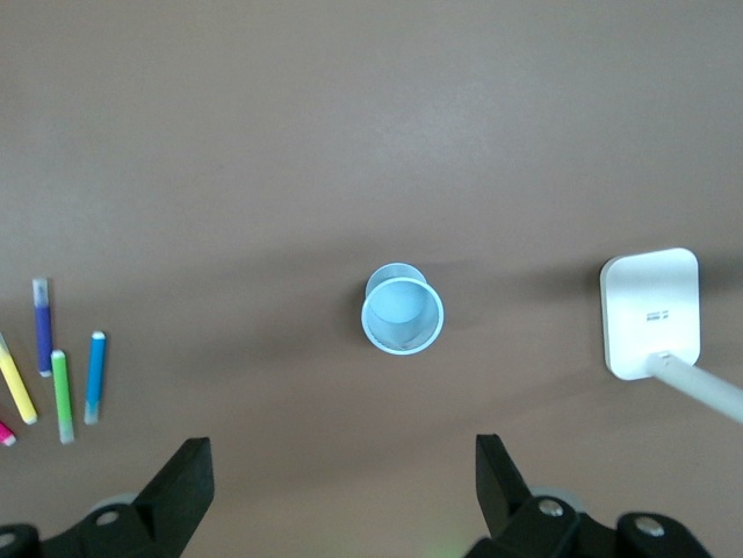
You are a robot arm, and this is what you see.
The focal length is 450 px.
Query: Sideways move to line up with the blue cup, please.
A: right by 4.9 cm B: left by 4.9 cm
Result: A
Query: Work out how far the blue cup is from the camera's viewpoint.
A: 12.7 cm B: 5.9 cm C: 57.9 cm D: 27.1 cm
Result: C
